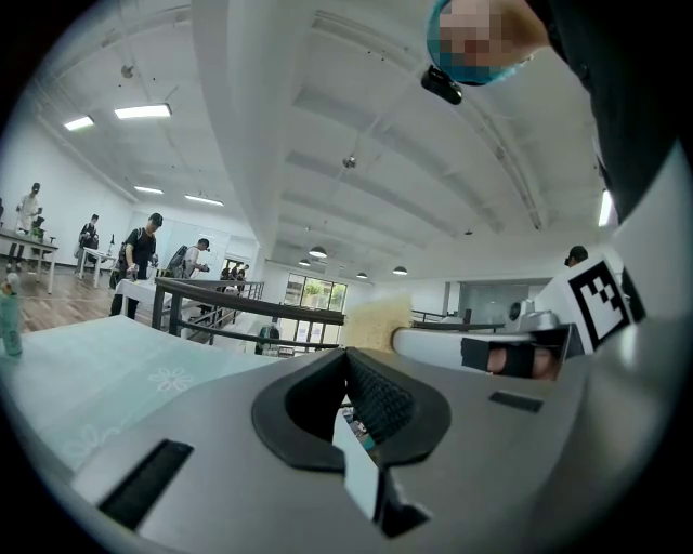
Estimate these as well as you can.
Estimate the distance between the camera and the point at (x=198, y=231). 12.7ft
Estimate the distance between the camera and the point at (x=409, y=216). 14.2ft
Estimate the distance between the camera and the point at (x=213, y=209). 13.5ft
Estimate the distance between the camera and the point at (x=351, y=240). 20.7ft
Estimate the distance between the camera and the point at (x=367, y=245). 21.7ft
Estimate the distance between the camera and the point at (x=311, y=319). 3.4ft
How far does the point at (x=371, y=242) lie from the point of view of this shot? 21.0ft
